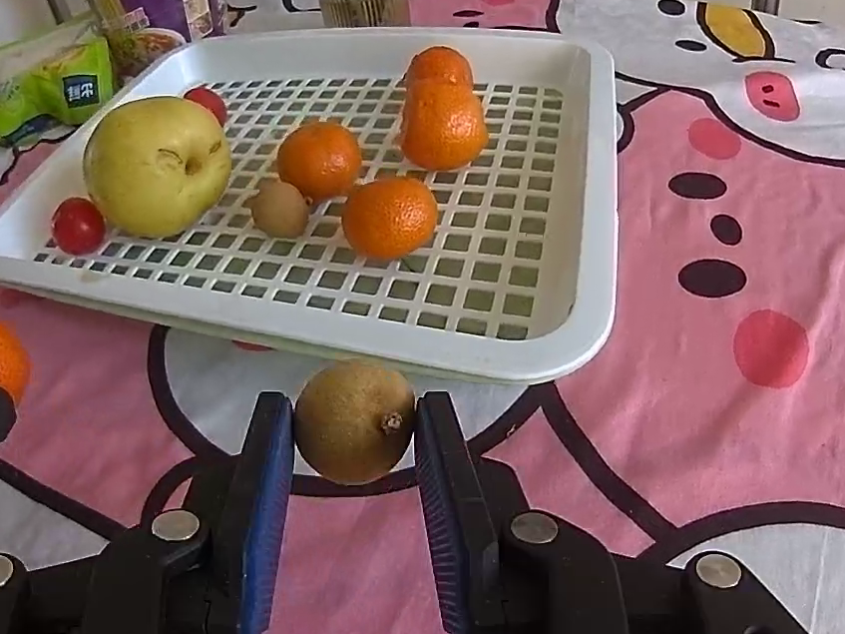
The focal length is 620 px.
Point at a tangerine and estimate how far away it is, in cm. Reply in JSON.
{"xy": [387, 219], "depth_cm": 24.1}
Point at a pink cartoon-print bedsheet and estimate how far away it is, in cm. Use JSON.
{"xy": [825, 394], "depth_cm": 17.9}
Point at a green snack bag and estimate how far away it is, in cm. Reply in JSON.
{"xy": [43, 79], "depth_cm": 41.7}
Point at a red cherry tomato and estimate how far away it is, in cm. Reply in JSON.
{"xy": [77, 223], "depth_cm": 29.2}
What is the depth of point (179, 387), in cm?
24.5
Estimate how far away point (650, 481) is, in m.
0.177
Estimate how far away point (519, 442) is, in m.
0.200
